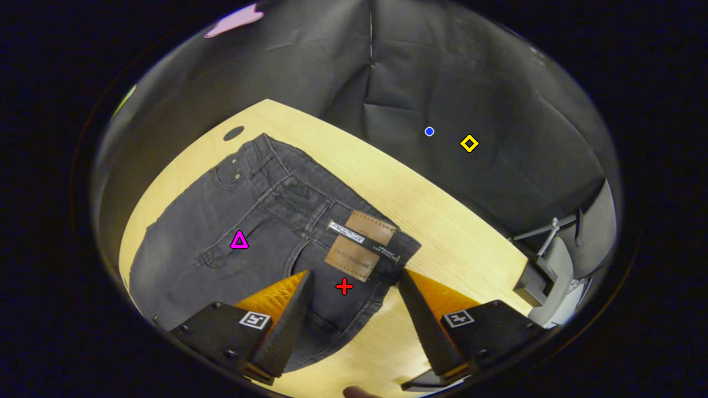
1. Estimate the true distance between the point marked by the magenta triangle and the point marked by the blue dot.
It's about 0.806 metres.
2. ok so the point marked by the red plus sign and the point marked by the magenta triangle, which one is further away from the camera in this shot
Looks like the point marked by the magenta triangle.
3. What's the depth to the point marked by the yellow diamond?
Estimated at 0.634 metres.
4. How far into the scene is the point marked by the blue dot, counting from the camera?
The depth is 0.686 metres.
